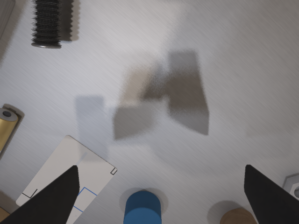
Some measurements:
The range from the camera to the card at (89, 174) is 23.7 cm.
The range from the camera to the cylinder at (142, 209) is 22.0 cm.
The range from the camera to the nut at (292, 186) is 22.9 cm.
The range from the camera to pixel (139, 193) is 23.8 cm.
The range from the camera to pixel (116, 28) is 20.2 cm.
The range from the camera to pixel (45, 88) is 21.5 cm.
